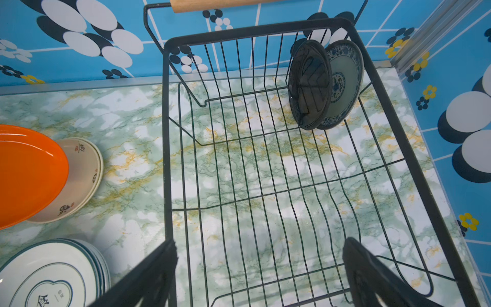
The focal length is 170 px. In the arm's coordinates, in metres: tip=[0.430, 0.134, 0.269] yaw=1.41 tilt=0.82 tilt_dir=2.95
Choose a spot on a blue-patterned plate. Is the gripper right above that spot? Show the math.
Blue-patterned plate: at (345, 56)
Going straight down, the gripper lands at: (251, 227)
Gap right in the picture ≈ 0.156 m
Gap up in the picture ≈ 0.262 m
Picture right, in the arm's axes = (cos(yaw), sin(yaw)) = (cos(1.41), sin(1.41)) = (0.160, 0.987)
Picture up, in the arm's axes = (-sin(yaw), cos(yaw)) = (-0.987, 0.160)
Move = gap right × picture right + gap up × picture up = 0.156 × (0.160, 0.987) + 0.262 × (-0.987, 0.160) = (-0.234, 0.196) m
Goal = tip + move = (0.430, 0.134) + (-0.234, 0.196) = (0.196, 0.330) m
Length of the move = √((-0.234)² + 0.196²) = 0.305 m
Lined up (within 0.02 m)? 0.305 ≥ 0.02, so no
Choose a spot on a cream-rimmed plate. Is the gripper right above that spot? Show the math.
Cream-rimmed plate: at (82, 155)
Going straight down, the gripper lands at: (251, 227)
Gap right in the picture ≈ -0.349 m
Gap up in the picture ≈ 0.125 m
Picture right, in the arm's axes = (cos(yaw), sin(yaw)) = (cos(1.41), sin(1.41)) = (0.160, 0.987)
Picture up, in the arm's axes = (-sin(yaw), cos(yaw)) = (-0.987, 0.160)
Move = gap right × picture right + gap up × picture up = -0.349 × (0.160, 0.987) + 0.125 × (-0.987, 0.160) = (-0.179, -0.324) m
Goal = tip + move = (0.430, 0.134) + (-0.179, -0.324) = (0.251, -0.190) m
Length of the move = √((-0.179)² + (-0.324)²) = 0.370 m
Lined up (within 0.02 m)? 0.370 ≥ 0.02, so no
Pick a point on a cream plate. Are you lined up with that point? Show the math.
Cream plate: at (67, 288)
Going straight down, the gripper lands at: (251, 227)
Gap right in the picture ≈ -0.285 m
Gap up in the picture ≈ -0.083 m
Picture right, in the arm's axes = (cos(yaw), sin(yaw)) = (cos(1.41), sin(1.41)) = (0.160, 0.987)
Picture up, in the arm's axes = (-sin(yaw), cos(yaw)) = (-0.987, 0.160)
Move = gap right × picture right + gap up × picture up = -0.285 × (0.160, 0.987) + (-0.083) × (-0.987, 0.160) = (0.036, -0.295) m
Goal = tip + move = (0.430, 0.134) + (0.036, -0.295) = (0.466, -0.161) m
Length of the move = √(0.036² + (-0.295)²) = 0.297 m
Lined up (within 0.02 m)? 0.297 ≥ 0.02, so no
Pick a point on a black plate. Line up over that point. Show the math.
Black plate: at (311, 74)
Going straight down, the gripper lands at: (251, 227)
Gap right in the picture ≈ 0.106 m
Gap up in the picture ≈ 0.253 m
Picture right, in the arm's axes = (cos(yaw), sin(yaw)) = (cos(1.41), sin(1.41)) = (0.160, 0.987)
Picture up, in the arm's axes = (-sin(yaw), cos(yaw)) = (-0.987, 0.160)
Move = gap right × picture right + gap up × picture up = 0.106 × (0.160, 0.987) + 0.253 × (-0.987, 0.160) = (-0.233, 0.145) m
Goal = tip + move = (0.430, 0.134) + (-0.233, 0.145) = (0.197, 0.279) m
Length of the move = √((-0.233)² + 0.145²) = 0.274 m
Lined up to begin with (within 0.02 m)? 0.274 ≥ 0.02, so no
